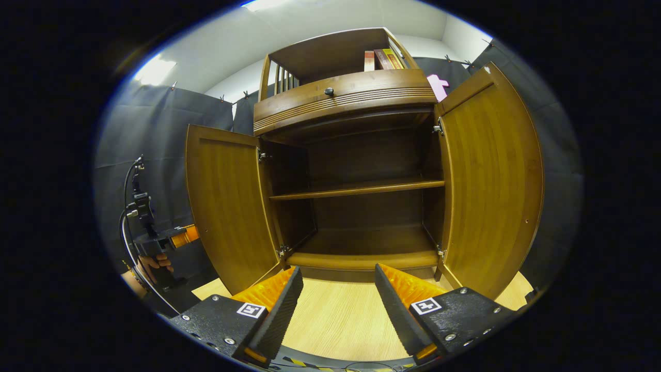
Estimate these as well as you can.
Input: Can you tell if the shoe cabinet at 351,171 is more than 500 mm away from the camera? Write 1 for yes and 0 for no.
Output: 1
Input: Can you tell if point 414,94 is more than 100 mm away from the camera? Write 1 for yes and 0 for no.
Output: 1
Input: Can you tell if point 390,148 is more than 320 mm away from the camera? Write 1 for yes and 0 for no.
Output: 1
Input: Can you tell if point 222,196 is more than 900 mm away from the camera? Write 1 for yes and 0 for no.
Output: 0
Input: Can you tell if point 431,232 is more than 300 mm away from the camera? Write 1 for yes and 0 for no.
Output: 1
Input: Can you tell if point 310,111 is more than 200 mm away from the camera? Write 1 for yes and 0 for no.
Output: 1
